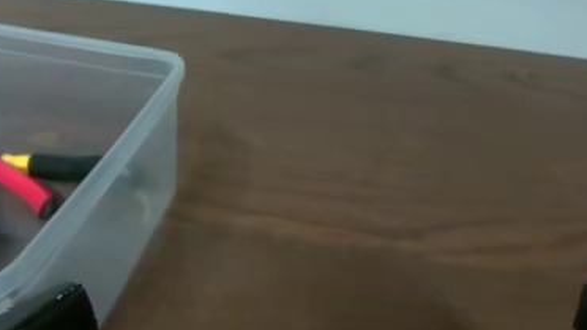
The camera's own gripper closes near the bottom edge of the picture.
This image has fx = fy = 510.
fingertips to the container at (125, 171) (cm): 18
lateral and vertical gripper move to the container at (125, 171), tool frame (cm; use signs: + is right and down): [-10, 5]
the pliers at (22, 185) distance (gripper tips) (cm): 29
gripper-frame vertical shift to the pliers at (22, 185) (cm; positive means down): 9
